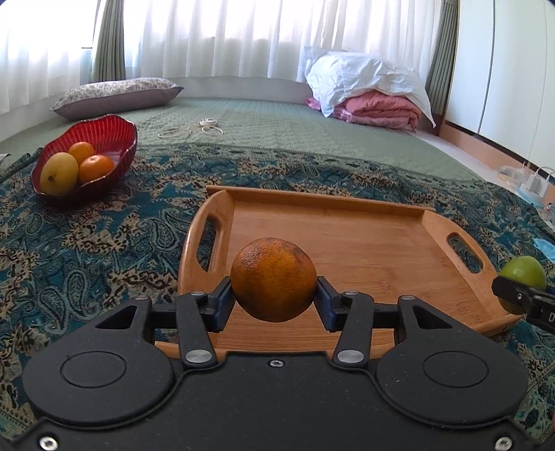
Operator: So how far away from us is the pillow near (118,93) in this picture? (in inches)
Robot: The pillow near (118,93) sits about 37.0 inches away.
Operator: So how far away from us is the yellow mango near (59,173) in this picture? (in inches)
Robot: The yellow mango near (59,173) sits about 10.7 inches away.
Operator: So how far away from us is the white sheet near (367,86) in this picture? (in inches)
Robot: The white sheet near (367,86) sits about 45.8 inches away.
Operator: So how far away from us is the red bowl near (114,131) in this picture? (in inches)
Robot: The red bowl near (114,131) sits about 16.2 inches away.
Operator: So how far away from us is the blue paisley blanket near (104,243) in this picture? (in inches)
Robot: The blue paisley blanket near (104,243) sits about 9.9 inches away.
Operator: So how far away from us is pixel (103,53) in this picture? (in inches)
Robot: Pixel (103,53) sits about 40.9 inches away.
